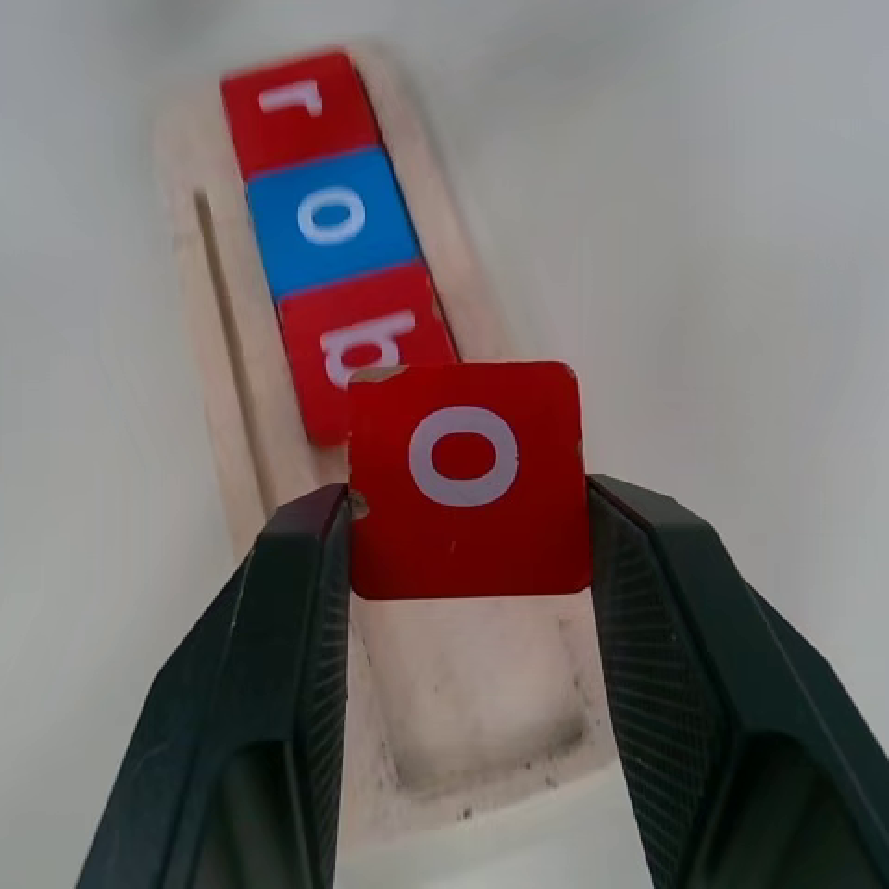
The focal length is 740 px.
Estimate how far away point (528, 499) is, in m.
0.096
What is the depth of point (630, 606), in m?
0.079
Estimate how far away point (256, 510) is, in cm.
14.4
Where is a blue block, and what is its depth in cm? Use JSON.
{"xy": [332, 223], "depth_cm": 16.1}
